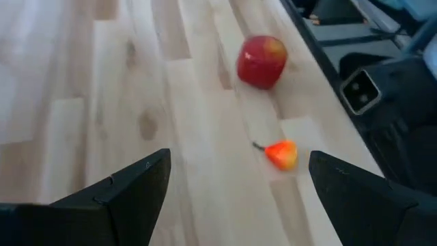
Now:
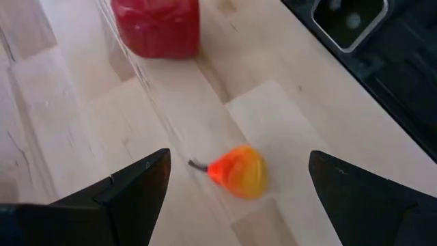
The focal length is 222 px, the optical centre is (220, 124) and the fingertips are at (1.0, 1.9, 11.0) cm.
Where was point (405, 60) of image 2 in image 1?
[387, 127]
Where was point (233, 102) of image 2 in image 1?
[283, 121]
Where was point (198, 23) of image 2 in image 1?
[281, 74]
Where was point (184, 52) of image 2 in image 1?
[266, 86]
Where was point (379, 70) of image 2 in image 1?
[372, 129]
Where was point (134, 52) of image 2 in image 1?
[241, 77]
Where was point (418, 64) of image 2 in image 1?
[391, 131]
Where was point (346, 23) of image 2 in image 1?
[359, 98]
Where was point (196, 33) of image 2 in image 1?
[278, 78]
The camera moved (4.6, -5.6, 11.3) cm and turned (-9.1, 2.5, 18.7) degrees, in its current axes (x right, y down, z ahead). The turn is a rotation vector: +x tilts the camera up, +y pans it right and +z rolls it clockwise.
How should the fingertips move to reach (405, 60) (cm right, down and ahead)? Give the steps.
In image 1: (387, 127)
Lens distortion: small
With the camera's turn undone = (387, 127) rotated by (9.1, -2.5, -18.7) degrees = (364, 40)
Disparity in x = 364 − 405 = -41 px
Pixels from centre = 364 − 220 = 144 px
Depth = (focal length × move right − pixels from centre × move ahead) / disparity = (222 × 4.6 − 144 × 11.3) / (-41) = (1021.2 − 1627.2) / (-41) = -606 / (-41) = 14.8 cm
Right of the camera ≈ 12.6 cm
Down from the camera ≈ -4.4 cm
From the fingertips = (right, down, depth) − fingertips = (12.6, -4.4, 14.8) − (1.0, 1.9, 11.0) = (11.6, -6.3, 3.8) cm
Between the fingers? no
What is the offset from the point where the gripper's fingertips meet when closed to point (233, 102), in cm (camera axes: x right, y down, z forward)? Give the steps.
In image 1: (283, 121)
Lens distortion: small
With the camera's turn undone = (283, 121) rotated by (9.1, -2.5, -18.7) degrees = (264, 67)
Disparity in y = 67 − 102 = -35 px
Pixels from centre = 67 − 124 = -57 px
Depth = (focal length × move down − pixels from centre × move ahead) / disparity = (222 × (-5.6) − (-57) × 11.3) / (-35) = (-1243.2 − (-644.1)) / (-35) = -599.1 / (-35) = 17.1 cm
Right of the camera = (x − centre x) × depth / focal length = (233 − 220) × 17.1 / 222 = 1.0 cm
Down from the camera = (y − centre y) × depth / focal length = (102 − 124) × 17.1 / 222 = -1.7 cm
From the fingertips = (right, down, depth) − fingertips = (1.0, -1.7, 17.1) − (1.0, 1.9, 11.0) = (0.0, -3.6, 6.1) cm
Between the fingers? no
